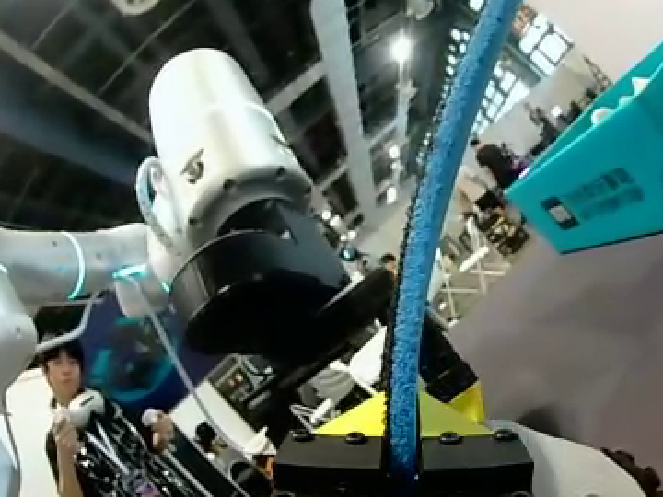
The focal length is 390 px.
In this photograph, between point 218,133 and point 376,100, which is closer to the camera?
point 218,133

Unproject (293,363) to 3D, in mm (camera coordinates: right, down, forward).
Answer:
(-24, 67, 220)

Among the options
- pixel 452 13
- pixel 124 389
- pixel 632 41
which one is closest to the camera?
pixel 124 389

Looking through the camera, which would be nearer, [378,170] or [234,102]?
[234,102]

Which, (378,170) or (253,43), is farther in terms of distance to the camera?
(378,170)

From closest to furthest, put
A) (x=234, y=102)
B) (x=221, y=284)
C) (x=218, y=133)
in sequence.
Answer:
(x=221, y=284), (x=218, y=133), (x=234, y=102)

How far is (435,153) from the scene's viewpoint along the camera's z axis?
0.250ft

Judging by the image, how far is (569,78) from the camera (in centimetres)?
536.4

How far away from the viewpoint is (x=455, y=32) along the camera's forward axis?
6714mm

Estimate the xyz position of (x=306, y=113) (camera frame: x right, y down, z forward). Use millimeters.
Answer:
(-545, -2599, 7199)

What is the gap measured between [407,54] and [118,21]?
18.602 ft

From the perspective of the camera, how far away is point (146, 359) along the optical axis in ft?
5.554

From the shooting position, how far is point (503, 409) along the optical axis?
339mm

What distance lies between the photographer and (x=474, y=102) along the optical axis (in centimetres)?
7.2

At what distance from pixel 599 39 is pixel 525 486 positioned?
20.577 feet

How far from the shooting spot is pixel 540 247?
70.5 centimetres

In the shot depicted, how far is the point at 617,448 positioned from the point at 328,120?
781.7 centimetres

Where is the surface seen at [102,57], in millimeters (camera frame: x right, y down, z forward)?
(-3031, -2342, 3862)

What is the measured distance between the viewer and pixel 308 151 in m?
7.665

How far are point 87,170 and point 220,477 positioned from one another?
4661mm

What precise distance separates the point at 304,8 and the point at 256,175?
6.179 metres

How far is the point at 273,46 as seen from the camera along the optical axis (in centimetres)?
556.6

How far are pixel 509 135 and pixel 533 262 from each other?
6723mm
